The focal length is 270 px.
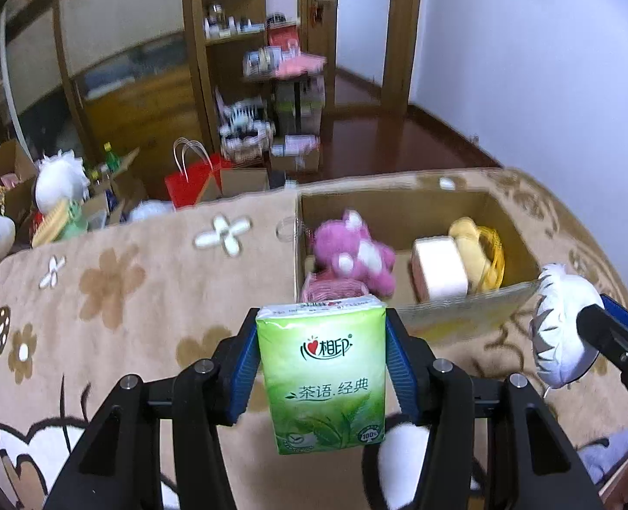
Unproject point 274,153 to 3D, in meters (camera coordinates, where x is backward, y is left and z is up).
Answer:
(-1.184, 0.189, 0.476)

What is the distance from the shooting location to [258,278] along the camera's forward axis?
342 millimetres

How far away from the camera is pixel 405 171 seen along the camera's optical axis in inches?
53.14

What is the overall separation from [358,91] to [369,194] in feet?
6.358

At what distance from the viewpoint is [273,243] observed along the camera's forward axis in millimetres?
381

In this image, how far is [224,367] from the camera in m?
0.078

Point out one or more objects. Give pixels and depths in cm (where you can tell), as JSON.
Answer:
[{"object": "open cardboard box", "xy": [510, 230], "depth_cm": 24.3}, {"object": "white plush", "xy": [60, 182]}, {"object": "beige blanket", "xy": [132, 292], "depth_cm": 31.9}, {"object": "red paper bag", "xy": [192, 182], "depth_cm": 77.4}, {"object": "doll", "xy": [561, 323]}, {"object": "pink teddy bear", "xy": [355, 253], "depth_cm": 27.2}]

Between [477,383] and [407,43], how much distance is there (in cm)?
224.1

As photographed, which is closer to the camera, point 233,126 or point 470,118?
point 233,126

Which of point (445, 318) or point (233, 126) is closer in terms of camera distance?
point (445, 318)

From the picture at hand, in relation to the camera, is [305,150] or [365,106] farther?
[365,106]

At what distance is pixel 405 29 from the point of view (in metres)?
1.364

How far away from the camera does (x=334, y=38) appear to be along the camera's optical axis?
4.491 feet

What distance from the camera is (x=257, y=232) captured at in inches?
15.58

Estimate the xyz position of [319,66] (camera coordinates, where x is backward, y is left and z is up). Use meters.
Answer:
(-0.923, -0.016, 0.788)

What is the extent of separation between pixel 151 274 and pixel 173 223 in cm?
11.1

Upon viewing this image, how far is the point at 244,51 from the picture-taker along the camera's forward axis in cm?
104.7

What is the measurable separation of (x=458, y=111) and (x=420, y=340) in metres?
1.932
